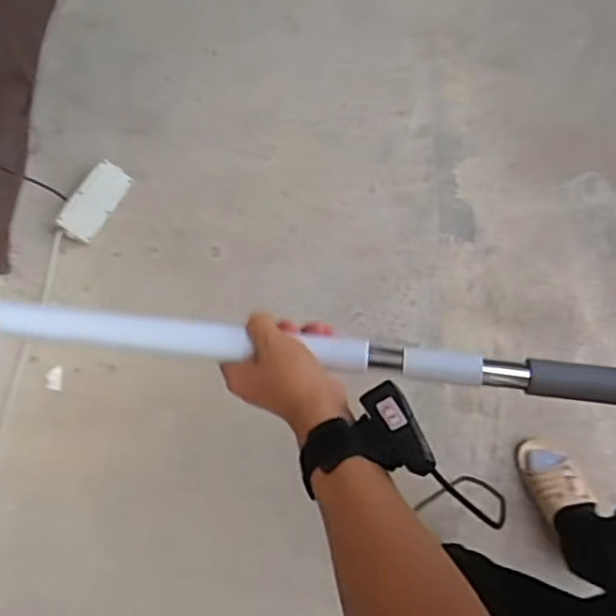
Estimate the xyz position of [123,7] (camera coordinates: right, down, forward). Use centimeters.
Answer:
(-52.7, -85.6, 169.9)

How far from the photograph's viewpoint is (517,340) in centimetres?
151.9

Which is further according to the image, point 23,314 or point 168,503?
point 168,503

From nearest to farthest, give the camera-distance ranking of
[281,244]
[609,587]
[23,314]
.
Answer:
[23,314] < [609,587] < [281,244]

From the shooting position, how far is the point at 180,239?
1.541 metres

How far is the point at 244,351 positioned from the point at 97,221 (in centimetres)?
106.0

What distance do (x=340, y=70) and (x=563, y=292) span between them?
805mm

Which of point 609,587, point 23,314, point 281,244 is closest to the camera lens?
point 23,314

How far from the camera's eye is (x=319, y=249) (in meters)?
1.557

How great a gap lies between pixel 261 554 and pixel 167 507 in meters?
0.212

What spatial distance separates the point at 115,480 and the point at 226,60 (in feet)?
3.516

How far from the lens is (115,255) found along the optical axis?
1.526 meters

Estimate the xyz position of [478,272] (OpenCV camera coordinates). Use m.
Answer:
(0.413, -0.094, 1.568)

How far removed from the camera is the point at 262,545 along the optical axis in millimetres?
1403

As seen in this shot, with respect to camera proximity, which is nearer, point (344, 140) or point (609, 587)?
point (609, 587)

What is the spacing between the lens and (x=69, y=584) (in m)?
1.395

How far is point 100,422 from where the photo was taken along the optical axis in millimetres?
1462

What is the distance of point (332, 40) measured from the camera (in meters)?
1.702

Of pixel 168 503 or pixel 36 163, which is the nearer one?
pixel 168 503

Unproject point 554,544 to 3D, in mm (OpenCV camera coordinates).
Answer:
(499, 461, 1419)

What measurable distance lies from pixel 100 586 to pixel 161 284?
24.14 inches

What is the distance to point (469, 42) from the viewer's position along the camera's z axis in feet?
5.713

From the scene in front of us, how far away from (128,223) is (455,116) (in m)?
0.898
